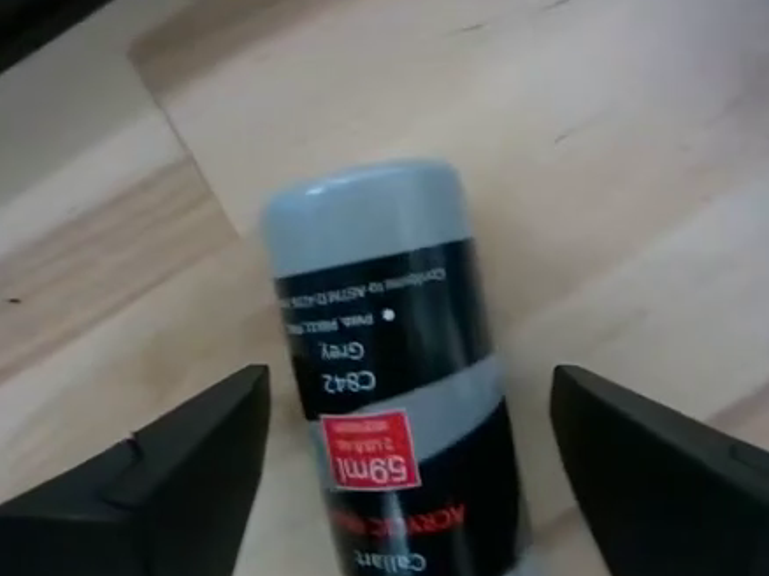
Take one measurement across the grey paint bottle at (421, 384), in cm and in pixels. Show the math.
True size ≈ 3.1 cm
Endpoints: (304, 411), (502, 367)
Size in the image = √((502 − 304)² + (411 − 367)²) = 203 px
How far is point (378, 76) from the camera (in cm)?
11.0
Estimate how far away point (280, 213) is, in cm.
8.4
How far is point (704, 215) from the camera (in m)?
0.110
